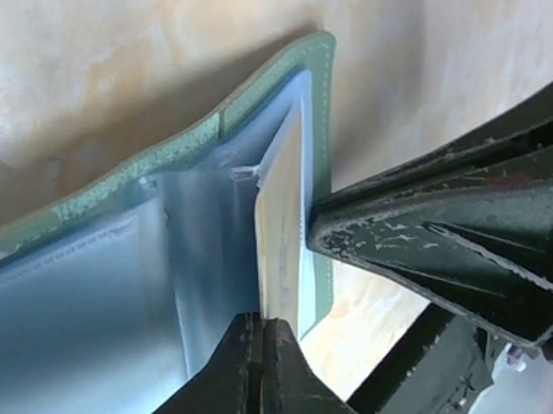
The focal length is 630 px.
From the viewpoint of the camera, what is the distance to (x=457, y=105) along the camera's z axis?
27.4cm

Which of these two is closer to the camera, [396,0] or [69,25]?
[69,25]

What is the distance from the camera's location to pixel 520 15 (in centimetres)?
29.9

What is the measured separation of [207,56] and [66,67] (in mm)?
39

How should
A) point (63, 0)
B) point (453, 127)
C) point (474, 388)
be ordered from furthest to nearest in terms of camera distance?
point (474, 388), point (453, 127), point (63, 0)

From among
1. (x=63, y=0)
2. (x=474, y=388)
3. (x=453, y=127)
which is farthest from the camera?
(x=474, y=388)

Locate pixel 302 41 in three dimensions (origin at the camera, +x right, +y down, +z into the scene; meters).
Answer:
(0.007, -0.044, 0.173)

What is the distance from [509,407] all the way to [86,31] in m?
0.55

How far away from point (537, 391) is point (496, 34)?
0.48 m

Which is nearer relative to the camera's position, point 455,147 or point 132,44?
point 132,44

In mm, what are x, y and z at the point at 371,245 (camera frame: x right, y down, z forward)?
(28, 12, 190)

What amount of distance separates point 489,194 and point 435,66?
90mm

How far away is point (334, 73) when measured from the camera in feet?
0.64

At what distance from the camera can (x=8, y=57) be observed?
11.3cm

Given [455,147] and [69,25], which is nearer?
[69,25]

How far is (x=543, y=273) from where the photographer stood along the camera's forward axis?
0.600ft

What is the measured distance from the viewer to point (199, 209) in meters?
0.14

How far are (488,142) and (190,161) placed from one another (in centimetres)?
9.0

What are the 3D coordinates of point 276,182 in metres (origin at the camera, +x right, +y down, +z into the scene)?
(0.000, -0.006, 0.153)

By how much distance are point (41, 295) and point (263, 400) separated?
0.06 m

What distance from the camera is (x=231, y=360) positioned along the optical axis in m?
0.11

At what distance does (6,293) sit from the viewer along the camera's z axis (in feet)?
0.39

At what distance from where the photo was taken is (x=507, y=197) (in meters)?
0.17
